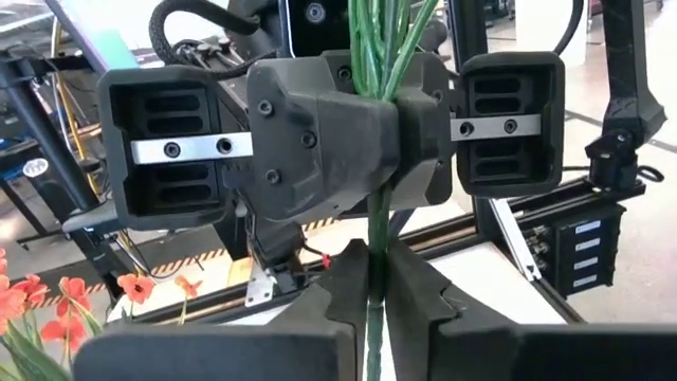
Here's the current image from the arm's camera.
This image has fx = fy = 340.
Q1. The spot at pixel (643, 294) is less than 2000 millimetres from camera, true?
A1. yes

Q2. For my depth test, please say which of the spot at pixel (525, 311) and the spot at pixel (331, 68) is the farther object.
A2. the spot at pixel (525, 311)

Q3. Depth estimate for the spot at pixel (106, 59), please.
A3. ~699 millimetres

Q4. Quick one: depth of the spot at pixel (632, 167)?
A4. ~578 millimetres

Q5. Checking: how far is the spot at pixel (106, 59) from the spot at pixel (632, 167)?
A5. ~1014 millimetres

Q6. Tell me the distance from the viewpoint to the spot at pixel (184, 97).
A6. ~131 millimetres

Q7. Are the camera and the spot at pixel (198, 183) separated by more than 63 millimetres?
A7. yes

